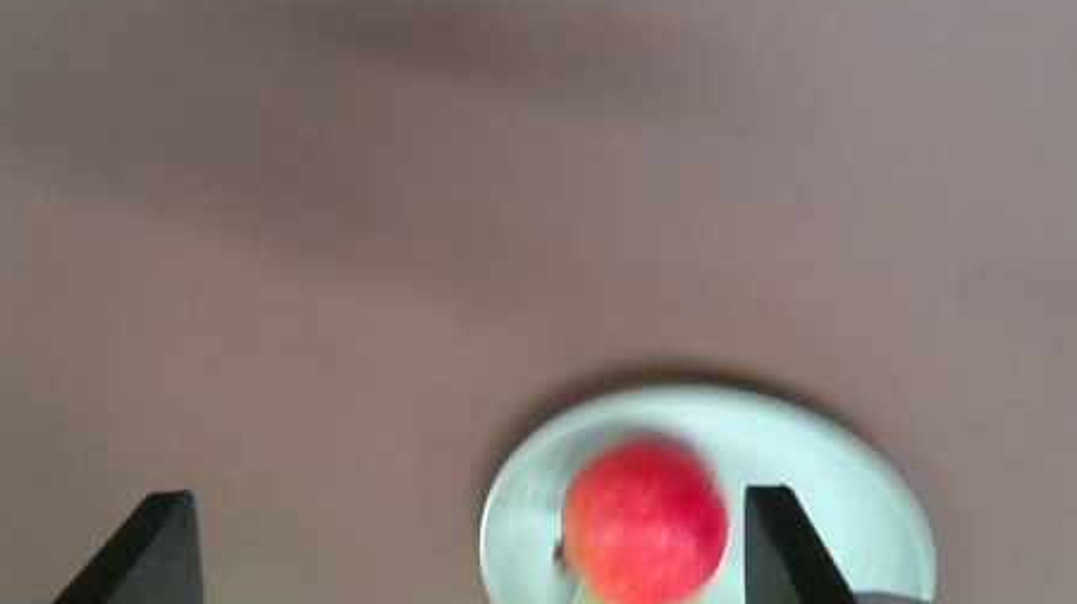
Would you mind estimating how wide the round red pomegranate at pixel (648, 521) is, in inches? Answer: about 3.0 inches
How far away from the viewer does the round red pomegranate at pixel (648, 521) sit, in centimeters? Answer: about 42.4 centimeters
